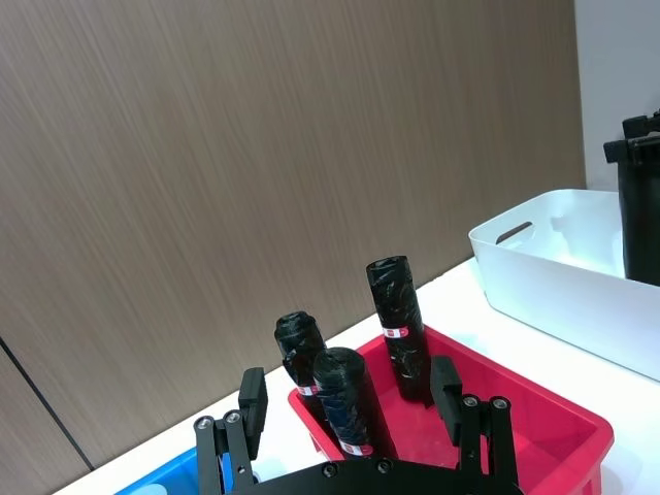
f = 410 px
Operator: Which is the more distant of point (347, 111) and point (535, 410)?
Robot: point (347, 111)
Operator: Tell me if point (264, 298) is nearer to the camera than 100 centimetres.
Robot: Yes.
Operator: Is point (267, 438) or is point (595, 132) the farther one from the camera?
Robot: point (595, 132)
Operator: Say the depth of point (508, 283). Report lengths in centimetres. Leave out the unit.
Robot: 51.8
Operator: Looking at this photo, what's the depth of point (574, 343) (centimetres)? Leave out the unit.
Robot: 46.6
